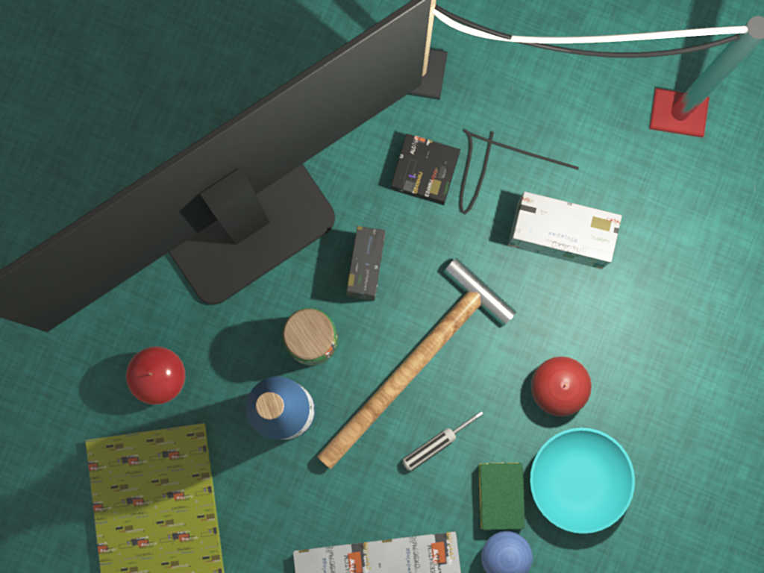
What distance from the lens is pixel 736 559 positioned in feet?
5.86

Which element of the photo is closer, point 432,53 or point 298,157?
point 298,157

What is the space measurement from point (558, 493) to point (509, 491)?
7.2cm

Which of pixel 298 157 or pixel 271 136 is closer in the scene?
pixel 271 136

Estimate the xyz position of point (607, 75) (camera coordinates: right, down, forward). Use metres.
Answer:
(0.314, -0.293, 1.860)

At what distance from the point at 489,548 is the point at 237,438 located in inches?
14.43

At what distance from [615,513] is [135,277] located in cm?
72.0

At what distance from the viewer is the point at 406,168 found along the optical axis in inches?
71.42

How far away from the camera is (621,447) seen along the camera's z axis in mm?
1764

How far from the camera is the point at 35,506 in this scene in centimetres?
179.1

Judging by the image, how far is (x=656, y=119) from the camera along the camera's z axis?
1.84 metres

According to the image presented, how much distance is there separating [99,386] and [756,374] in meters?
0.89

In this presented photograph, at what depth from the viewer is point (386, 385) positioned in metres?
1.79

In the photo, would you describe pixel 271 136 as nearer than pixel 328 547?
Yes

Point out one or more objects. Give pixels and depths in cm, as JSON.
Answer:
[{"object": "hammer", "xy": [421, 356], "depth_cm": 178.9}, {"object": "box", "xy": [425, 169], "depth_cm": 181.4}]

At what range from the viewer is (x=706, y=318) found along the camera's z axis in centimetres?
182.2

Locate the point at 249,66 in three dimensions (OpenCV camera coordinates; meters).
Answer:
(-0.184, -0.307, 1.860)

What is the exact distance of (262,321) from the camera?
5.970 feet
